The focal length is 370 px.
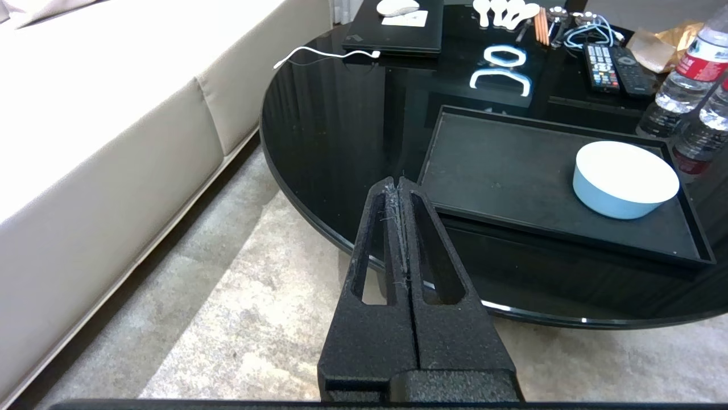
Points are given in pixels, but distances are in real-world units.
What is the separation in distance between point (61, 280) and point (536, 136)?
88.2 centimetres

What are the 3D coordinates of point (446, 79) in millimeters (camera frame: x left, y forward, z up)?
(-171, 764, 274)

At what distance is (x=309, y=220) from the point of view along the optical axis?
49.2 cm

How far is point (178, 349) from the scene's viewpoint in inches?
32.71

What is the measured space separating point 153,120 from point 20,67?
0.425 meters

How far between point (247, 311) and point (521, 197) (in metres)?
0.675

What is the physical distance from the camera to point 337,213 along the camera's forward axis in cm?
49.2

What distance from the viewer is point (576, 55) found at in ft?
2.746

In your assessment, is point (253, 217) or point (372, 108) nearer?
point (372, 108)

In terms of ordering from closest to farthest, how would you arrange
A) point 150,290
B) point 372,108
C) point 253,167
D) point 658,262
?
point 658,262 < point 372,108 < point 150,290 < point 253,167

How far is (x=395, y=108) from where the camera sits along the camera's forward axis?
2.244ft

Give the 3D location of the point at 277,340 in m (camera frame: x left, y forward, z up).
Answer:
(0.195, 0.834, -0.290)

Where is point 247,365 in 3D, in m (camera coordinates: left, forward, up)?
(0.251, 0.797, -0.331)

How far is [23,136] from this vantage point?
0.703m

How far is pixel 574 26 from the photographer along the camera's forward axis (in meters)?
0.946

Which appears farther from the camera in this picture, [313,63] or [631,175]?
[313,63]

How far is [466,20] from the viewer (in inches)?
38.98

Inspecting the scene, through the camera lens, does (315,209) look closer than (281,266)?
Yes

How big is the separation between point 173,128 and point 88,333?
1.725ft

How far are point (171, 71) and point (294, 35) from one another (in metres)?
0.551

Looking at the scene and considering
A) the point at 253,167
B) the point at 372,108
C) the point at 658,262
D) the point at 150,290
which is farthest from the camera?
the point at 253,167

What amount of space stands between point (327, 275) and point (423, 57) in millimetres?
571

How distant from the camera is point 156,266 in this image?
0.991 metres
